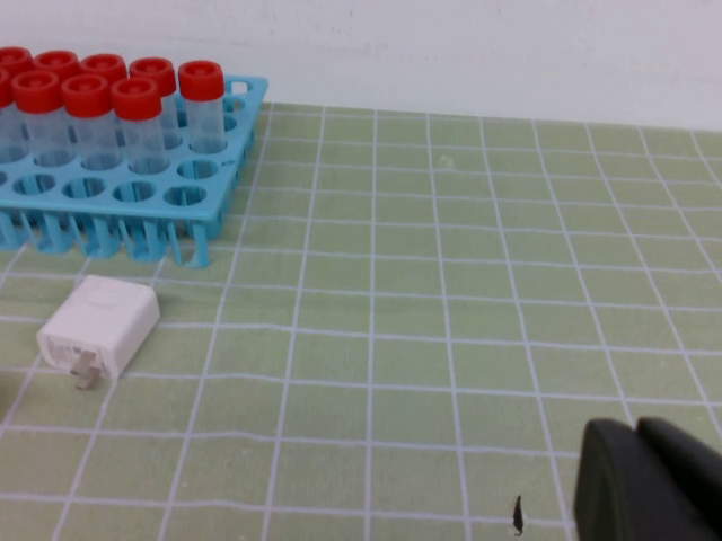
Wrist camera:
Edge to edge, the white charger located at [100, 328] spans 4.9 cm.
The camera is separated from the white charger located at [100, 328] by 37.2 cm.
